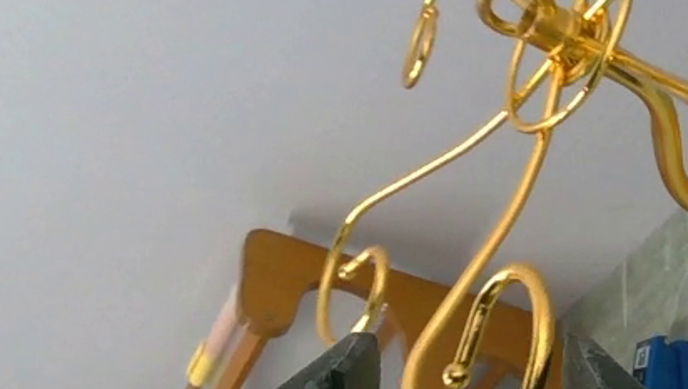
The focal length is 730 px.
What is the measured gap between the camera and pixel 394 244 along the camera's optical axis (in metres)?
0.63

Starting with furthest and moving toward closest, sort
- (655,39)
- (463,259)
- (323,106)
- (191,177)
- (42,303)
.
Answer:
(42,303)
(463,259)
(191,177)
(323,106)
(655,39)

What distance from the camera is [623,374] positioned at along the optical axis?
0.370 feet

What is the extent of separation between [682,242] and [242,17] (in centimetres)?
37.4

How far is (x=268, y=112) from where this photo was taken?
0.55 meters

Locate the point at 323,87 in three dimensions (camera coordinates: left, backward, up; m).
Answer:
(0.012, -0.532, 0.074)

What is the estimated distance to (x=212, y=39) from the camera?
0.51m

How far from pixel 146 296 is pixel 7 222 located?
0.12m

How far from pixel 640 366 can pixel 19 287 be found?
1.738 feet

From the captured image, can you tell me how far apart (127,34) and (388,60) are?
0.17 meters

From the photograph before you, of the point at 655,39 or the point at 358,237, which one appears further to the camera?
the point at 358,237

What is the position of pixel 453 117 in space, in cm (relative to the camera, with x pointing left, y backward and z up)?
(-8.2, -54.0, 5.7)

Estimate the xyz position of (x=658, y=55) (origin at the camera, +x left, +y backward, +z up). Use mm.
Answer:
(-222, -492, 100)

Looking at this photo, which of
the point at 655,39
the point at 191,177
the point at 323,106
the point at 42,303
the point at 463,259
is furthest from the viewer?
the point at 42,303

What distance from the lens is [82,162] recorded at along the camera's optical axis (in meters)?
0.59

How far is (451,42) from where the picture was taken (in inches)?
19.66

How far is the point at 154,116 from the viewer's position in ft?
1.84

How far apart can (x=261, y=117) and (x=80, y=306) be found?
27.8cm

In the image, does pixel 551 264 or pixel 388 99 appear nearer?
pixel 388 99

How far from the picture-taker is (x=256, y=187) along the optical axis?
0.60 m

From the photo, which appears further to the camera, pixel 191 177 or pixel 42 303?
pixel 42 303

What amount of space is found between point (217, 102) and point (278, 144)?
0.05m

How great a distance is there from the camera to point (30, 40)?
1.734 feet
